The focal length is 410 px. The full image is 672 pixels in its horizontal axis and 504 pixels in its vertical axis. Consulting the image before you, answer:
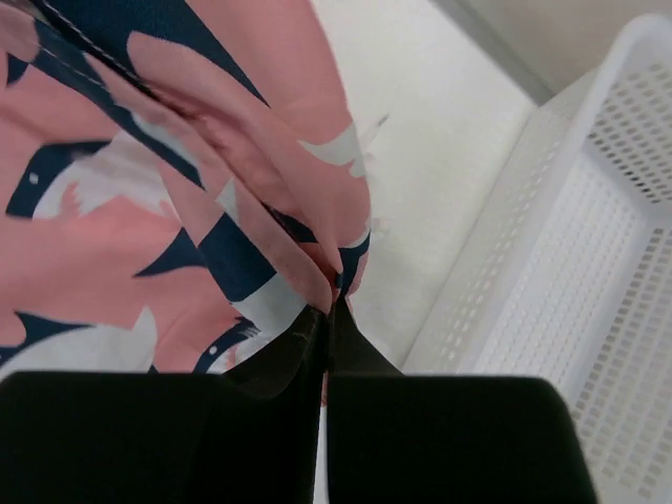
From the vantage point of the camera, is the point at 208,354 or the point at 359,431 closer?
the point at 359,431

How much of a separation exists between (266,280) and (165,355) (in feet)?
0.42

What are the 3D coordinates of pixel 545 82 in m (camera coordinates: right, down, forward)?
(0.185, -0.154, 0.377)

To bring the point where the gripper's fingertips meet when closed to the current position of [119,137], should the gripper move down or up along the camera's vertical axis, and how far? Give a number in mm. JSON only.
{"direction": "up", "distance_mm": 82}

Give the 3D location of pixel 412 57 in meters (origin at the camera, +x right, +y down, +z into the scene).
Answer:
(0.054, -0.156, 0.333)

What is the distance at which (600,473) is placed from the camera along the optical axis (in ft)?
1.22

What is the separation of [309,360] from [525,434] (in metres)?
0.06

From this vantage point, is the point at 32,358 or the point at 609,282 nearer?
the point at 32,358

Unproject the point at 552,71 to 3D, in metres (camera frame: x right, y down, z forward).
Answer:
(0.185, -0.158, 0.364)

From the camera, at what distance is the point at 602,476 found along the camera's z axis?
1.208ft

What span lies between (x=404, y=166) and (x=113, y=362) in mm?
249

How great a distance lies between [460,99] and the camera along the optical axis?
1.159 ft

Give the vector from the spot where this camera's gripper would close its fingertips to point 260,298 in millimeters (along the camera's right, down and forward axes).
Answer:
(-28, 1, 15)

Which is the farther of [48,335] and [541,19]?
[541,19]

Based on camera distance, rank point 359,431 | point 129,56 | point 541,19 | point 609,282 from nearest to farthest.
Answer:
point 359,431, point 129,56, point 541,19, point 609,282

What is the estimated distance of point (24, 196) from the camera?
0.739 ft

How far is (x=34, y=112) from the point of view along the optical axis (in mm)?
216

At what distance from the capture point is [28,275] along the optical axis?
230 mm

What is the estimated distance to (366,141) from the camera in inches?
12.72

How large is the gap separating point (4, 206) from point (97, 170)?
1.95 inches

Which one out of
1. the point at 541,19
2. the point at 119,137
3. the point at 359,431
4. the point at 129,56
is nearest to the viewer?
the point at 359,431

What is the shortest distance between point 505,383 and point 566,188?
0.42 metres

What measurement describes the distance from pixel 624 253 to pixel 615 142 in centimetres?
13.0

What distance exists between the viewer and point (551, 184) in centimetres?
26.3

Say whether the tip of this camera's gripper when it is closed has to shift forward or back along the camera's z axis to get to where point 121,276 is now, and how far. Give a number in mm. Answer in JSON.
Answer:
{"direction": "forward", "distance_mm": 98}

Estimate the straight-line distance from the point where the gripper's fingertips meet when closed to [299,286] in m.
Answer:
0.01

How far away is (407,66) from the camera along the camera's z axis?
332 mm
